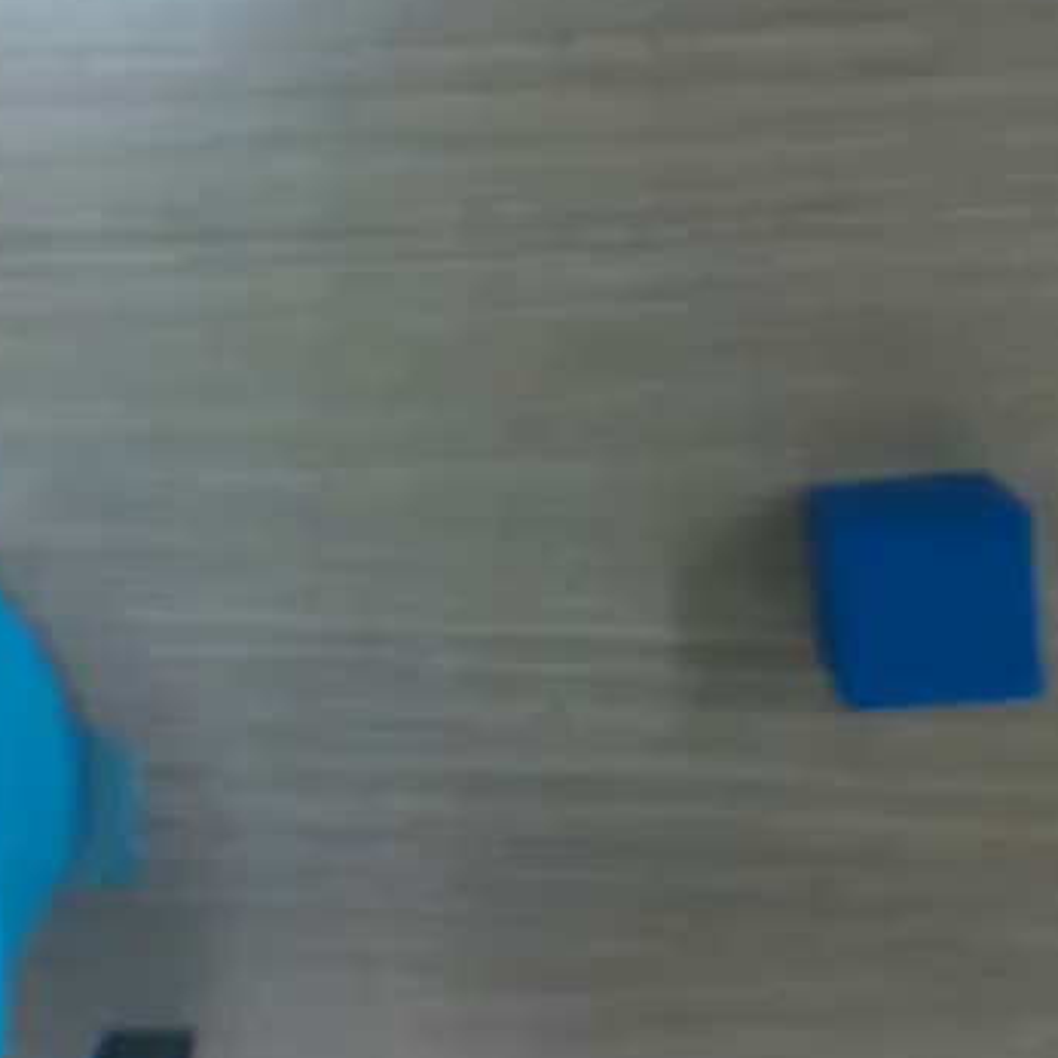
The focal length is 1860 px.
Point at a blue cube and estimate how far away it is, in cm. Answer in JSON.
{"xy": [928, 588], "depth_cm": 24.2}
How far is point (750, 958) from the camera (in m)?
0.279
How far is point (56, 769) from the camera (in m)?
0.265
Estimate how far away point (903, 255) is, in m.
0.262
